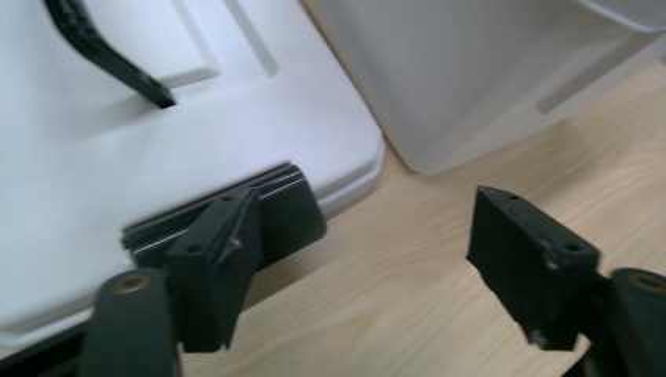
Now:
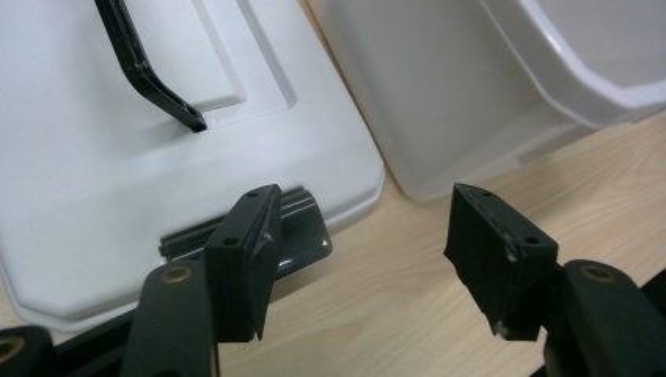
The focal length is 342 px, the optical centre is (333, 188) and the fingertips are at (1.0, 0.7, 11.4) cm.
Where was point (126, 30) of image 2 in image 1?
out of view
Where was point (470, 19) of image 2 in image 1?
out of view
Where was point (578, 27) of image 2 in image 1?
out of view
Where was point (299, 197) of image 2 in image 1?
[285, 172]
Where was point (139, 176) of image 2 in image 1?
[95, 160]
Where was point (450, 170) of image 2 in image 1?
[454, 132]
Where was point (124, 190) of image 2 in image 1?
[79, 176]
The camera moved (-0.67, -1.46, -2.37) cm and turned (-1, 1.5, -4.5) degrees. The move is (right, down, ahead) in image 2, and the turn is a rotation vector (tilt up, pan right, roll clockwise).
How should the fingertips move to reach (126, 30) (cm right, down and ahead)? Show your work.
Same point in image 1: out of view, so can't triangulate
Depth ≈ 12.4 cm
Right of the camera = (x − centre x) × depth ÷ focal length = (126 − 333) × 12.4 ÷ 342 = -7.5 cm
Down from the camera = (y − centre y) × depth ÷ focal length = (30 − 188) × 12.4 ÷ 342 = -5.7 cm
Offset = (right, down, depth) − fingertips = (-7.5, -5.7, 12.4) − (1.0, 0.7, 11.4) = (-8.5, -6.4, 1.0) cm
Is that point where the fingertips would close? no
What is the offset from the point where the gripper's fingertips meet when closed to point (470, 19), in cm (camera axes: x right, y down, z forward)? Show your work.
Same point in image 1: out of view, so can't triangulate
Depth ≈ 13.4 cm
Right of the camera = (x − centre x) × depth ÷ focal length = (470 − 333) × 13.4 ÷ 342 = 5.4 cm
Down from the camera = (y − centre y) × depth ÷ focal length = (19 − 188) × 13.4 ÷ 342 = -6.6 cm
Offset = (right, down, depth) − fingertips = (5.4, -6.6, 13.4) − (1.0, 0.7, 11.4) = (4.4, -7.3, 2.0) cm
Is that point where the fingertips would close? no
